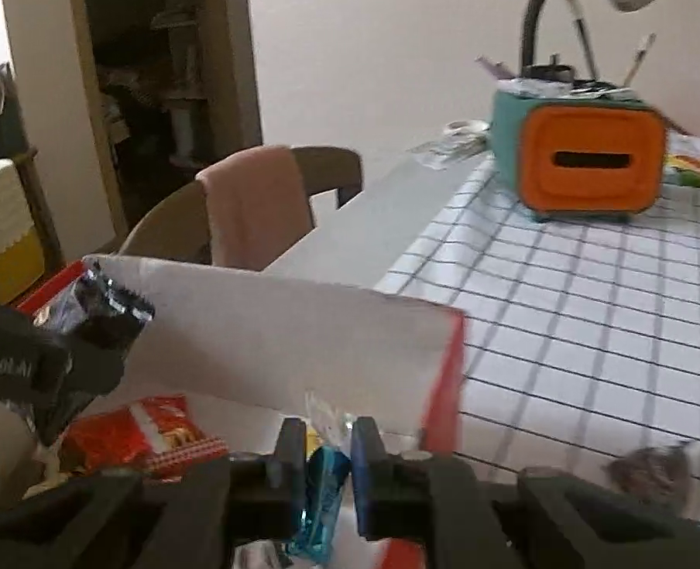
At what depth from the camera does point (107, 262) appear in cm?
39.0

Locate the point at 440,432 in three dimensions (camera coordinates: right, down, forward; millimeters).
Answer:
(45, 73, 277)

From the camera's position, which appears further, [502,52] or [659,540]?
[502,52]

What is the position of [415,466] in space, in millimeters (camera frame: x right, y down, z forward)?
(11, 31, 96)

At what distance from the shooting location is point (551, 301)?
1.665ft

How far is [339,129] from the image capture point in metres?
1.210

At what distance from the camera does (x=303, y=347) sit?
1.189 ft

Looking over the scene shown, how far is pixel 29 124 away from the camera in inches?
67.35

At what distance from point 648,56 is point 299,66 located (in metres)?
0.716

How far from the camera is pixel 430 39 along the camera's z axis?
1.024m

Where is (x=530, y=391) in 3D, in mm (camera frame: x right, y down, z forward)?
(135, 79, 410)

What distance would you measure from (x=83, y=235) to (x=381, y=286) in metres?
1.836

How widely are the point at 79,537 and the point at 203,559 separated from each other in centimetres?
1.7

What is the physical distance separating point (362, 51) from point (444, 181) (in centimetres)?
48.6

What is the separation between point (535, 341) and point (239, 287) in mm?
248

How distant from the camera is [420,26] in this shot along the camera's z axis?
1.021 m

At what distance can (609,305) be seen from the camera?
19.53 inches

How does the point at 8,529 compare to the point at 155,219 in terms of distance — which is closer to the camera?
the point at 8,529

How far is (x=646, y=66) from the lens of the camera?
0.886 metres

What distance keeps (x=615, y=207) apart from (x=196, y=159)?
9.396ft

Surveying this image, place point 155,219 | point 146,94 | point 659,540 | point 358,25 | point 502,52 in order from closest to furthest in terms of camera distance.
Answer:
point 659,540, point 155,219, point 502,52, point 358,25, point 146,94

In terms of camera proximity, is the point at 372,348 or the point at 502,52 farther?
the point at 502,52

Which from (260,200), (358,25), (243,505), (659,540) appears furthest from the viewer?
(358,25)
